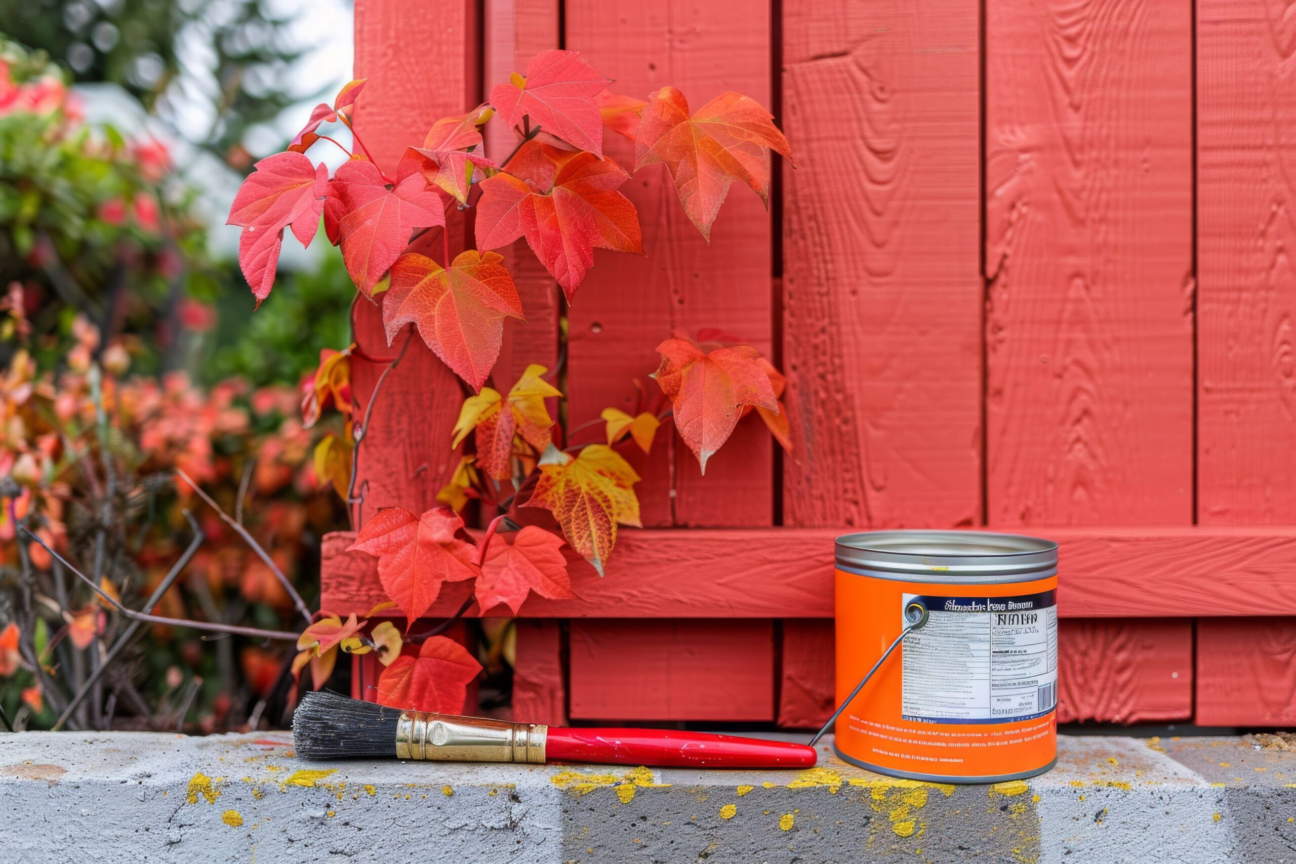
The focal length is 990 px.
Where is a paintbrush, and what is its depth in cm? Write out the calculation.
Pixel: (515, 739)
Opposite edges: (293, 727), (814, 758)
Size in the image = √((814 - 293)² + (758 - 727)²) = 522 px
Real size ≈ 26.8 cm
Distance = focal length · real size / size in the image = 990 · 26.8 / 522 = 50.8 cm
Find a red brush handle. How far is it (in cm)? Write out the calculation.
Pixel: (672, 747)
Opposite edges: (544, 745), (814, 755)
Size in the image = √((814 - 544)² + (755 - 745)²) = 270 px
Real size ≈ 13.8 cm
Distance = focal length · real size / size in the image = 990 · 13.8 / 270 = 50.6 cm
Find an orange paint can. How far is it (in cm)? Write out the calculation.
Pixel: (947, 653)
Opposite edges: (929, 531), (966, 780)
Size in the image = √((966 - 929)² + (780 - 531)²) = 252 px
Real size ≈ 12.3 cm
Distance = focal length · real size / size in the image = 990 · 12.3 / 252 = 48.3 cm
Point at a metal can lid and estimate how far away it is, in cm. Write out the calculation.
Pixel: (949, 553)
Opposite edges: (838, 550), (1055, 556)
Size in the image = √((1055 - 838)² + (556 - 550)²) = 217 px
Real size ≈ 10.9 cm
Distance = focal length · real size / size in the image = 990 · 10.9 / 217 = 49.7 cm
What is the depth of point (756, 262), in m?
0.572
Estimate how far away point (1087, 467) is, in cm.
56.9
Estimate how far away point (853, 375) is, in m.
0.573
